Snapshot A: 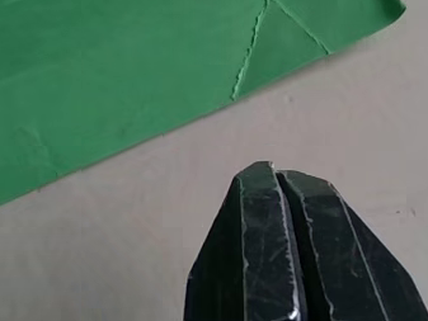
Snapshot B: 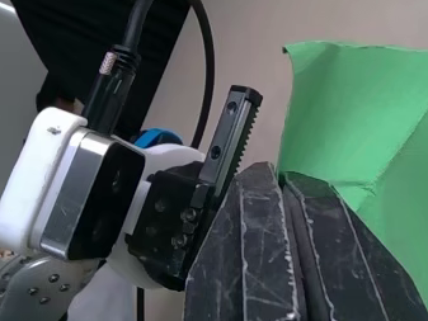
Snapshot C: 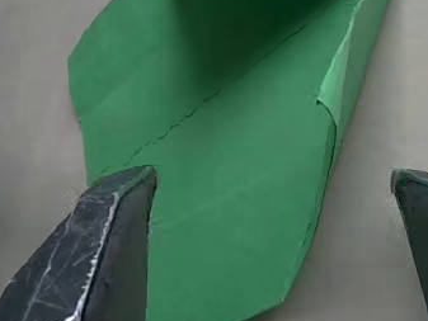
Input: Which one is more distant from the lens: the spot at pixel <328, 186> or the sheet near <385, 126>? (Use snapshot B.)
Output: The sheet near <385, 126>
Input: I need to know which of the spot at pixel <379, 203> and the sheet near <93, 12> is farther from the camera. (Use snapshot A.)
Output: The sheet near <93, 12>
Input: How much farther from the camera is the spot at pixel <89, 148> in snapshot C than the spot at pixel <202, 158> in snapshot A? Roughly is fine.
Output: 6 cm
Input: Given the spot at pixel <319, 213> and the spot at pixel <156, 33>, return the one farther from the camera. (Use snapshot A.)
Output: The spot at pixel <156, 33>
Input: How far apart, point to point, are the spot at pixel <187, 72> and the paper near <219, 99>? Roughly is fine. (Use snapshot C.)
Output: 2 cm
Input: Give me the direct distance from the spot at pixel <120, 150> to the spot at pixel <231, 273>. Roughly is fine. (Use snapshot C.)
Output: 7 cm
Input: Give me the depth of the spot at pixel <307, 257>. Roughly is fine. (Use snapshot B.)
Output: 7 cm
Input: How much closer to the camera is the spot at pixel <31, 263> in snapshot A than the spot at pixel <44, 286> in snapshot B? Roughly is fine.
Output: 9 cm
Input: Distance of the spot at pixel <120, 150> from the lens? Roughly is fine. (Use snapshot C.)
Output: 18 cm
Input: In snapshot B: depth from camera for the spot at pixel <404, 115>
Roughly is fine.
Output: 13 cm
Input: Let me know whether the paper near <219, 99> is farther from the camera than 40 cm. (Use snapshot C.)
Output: No
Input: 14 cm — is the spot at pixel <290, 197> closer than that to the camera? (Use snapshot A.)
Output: Yes
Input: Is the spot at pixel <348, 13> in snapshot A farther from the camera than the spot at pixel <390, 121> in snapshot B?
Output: Yes
